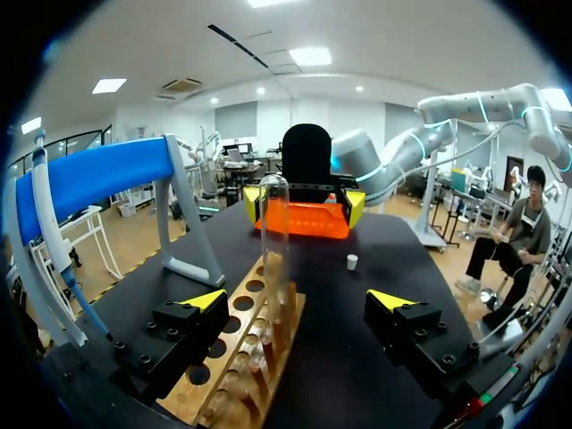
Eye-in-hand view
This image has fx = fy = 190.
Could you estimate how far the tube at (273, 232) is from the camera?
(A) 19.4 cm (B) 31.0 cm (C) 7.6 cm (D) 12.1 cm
D
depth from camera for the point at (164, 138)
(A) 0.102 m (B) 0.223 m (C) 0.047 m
B
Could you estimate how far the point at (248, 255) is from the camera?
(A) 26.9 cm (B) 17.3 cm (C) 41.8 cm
C
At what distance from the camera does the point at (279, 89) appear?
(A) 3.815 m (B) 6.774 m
A
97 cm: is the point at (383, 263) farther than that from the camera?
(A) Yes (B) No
B
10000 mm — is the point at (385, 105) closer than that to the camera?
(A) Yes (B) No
A
